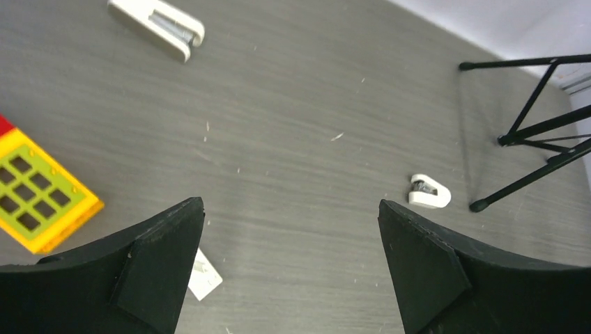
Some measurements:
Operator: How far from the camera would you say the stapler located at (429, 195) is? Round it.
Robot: 45 centimeters
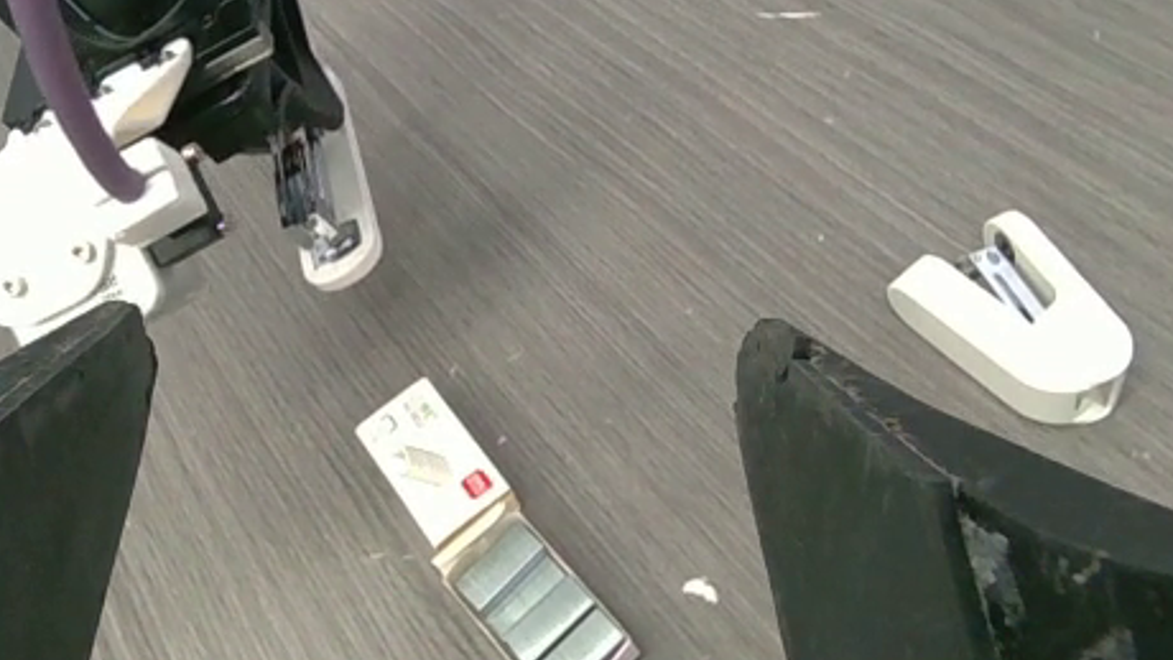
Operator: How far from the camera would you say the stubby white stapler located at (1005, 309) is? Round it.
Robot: 32 centimeters
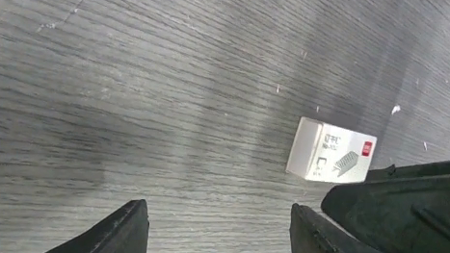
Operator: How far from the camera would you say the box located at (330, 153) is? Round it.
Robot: 22 centimeters
